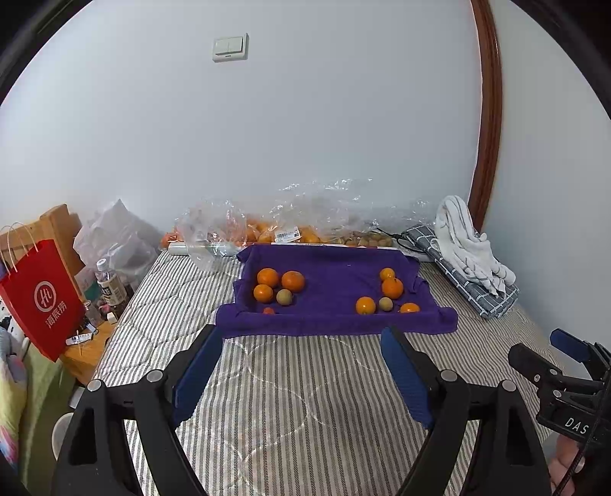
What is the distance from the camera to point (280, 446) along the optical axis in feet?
0.650

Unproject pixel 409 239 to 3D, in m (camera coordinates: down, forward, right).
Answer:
(-0.069, 0.571, 0.281)

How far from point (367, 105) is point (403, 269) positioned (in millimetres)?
425

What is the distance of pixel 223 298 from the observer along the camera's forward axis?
397 mm

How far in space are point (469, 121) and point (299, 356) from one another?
2.704ft

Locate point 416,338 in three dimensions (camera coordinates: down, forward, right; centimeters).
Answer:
(12.1, 33.9, 18.7)

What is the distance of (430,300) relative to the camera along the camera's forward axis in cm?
36.8

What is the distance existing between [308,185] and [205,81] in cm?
39.4

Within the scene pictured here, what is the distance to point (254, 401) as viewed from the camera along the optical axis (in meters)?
0.246

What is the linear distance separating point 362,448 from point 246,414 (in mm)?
139

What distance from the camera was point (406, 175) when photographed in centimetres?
59.6

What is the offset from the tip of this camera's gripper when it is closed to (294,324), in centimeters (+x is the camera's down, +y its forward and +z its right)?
(5.1, 19.9, -1.1)

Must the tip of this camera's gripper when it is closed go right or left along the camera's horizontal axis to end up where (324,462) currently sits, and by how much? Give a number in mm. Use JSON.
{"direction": "right", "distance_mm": 23}

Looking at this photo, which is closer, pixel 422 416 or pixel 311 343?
pixel 422 416

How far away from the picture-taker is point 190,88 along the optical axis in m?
0.418

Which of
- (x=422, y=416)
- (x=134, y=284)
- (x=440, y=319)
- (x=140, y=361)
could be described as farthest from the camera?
(x=134, y=284)

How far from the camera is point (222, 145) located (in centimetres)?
51.6

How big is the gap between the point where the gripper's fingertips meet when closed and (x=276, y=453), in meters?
0.179

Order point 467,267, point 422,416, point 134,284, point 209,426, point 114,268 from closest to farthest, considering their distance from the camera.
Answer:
point 422,416 < point 209,426 < point 467,267 < point 114,268 < point 134,284

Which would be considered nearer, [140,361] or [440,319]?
[140,361]

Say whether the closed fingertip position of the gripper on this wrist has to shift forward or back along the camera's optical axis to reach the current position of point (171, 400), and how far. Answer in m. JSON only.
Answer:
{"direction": "back", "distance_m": 0.068}

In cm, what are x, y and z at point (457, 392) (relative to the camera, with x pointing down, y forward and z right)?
(4.6, 6.2, 5.6)

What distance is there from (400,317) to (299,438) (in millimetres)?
227

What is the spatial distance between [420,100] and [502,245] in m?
0.511

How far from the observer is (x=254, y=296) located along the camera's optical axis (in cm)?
38.4

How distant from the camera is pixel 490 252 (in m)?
0.418
